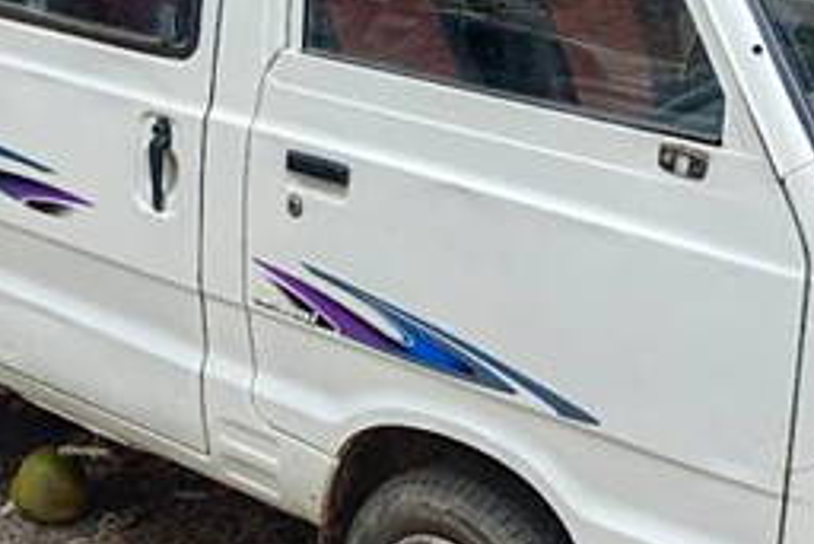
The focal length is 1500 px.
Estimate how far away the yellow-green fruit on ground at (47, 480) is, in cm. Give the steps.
Opposite edges: (47, 446), (47, 525)
Actual size: about 20.9 cm
Apparent size = 525 - 446 = 79 px
Depth = focal length * actual size / apparent size = 1500 * 20.9 / 79 = 396.8 cm
